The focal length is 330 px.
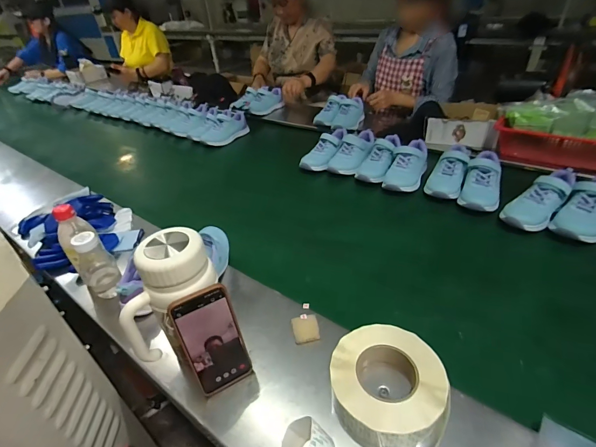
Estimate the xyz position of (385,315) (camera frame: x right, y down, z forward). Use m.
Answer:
(0.155, 0.163, 0.581)

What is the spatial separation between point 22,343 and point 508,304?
849 millimetres

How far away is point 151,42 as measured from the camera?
209.0 cm

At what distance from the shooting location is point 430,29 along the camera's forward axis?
1.277 m

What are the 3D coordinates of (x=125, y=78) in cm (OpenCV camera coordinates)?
(-117.2, -98.9, 223.9)

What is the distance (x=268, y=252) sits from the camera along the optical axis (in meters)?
0.800

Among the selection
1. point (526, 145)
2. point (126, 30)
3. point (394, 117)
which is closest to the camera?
point (526, 145)

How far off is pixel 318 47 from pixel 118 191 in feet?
3.743

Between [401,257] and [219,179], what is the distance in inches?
26.54

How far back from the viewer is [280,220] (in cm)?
90.9

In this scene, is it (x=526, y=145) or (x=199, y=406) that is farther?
(x=526, y=145)

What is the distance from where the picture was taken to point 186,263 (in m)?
0.413

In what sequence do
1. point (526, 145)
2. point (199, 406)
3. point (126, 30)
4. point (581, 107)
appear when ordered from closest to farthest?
1. point (199, 406)
2. point (581, 107)
3. point (526, 145)
4. point (126, 30)

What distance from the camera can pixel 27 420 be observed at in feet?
1.401

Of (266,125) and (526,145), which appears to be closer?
(526,145)

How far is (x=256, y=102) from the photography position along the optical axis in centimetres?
149.1

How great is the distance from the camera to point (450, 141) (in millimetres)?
1081

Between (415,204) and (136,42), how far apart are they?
2148 mm

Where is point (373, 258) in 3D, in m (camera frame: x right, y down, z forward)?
(0.164, 0.077, 0.717)

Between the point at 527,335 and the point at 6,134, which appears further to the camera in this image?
the point at 6,134

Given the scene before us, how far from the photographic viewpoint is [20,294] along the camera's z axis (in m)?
0.431

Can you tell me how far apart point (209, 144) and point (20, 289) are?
36.44 inches

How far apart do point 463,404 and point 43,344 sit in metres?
0.580
